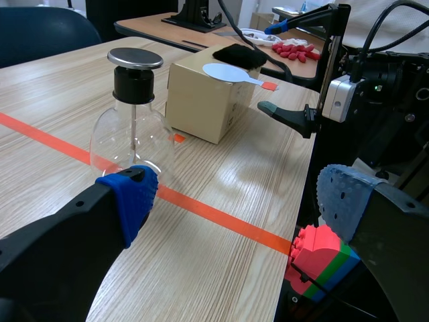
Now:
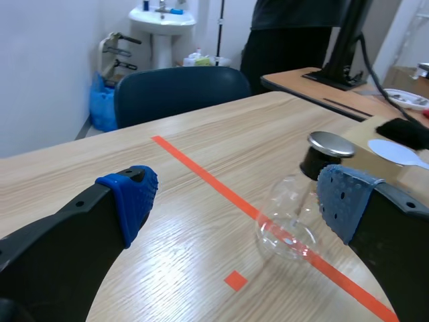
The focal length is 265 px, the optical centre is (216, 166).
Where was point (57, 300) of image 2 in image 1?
on the gripper
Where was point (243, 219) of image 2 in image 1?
[82, 170]
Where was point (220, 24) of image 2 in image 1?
out of view
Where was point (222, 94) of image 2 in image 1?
[60, 42]
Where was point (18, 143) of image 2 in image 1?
out of view
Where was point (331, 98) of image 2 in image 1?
[191, 40]
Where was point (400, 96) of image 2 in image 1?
[254, 35]
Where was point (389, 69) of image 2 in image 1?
[252, 16]
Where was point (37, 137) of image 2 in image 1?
out of view
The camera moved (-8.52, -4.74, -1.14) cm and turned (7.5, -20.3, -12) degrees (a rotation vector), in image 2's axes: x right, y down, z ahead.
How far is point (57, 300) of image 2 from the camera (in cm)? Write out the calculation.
Same point in image 1: it moves with the camera, so can't triangulate
Depth ≈ 7.1 cm
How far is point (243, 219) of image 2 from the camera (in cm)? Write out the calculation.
Same point in image 1: (82, 170)
Lens distortion: small
Corrected for the turn = (82, 170) rotated by (-7.5, 20.3, 12) degrees = (183, 187)
Parallax in x = 183 − 243 = -60 px
Pixels from centre = 183 − 216 = -33 px
Depth = (focal length × move right − pixels from centre × move ahead) / parallax = (265 × (-8.52) − (-33) × (-1.14)) / (-60) = (-2257.8 − 37.62) / (-60) = -2295.42 / (-60) = 38.3 cm
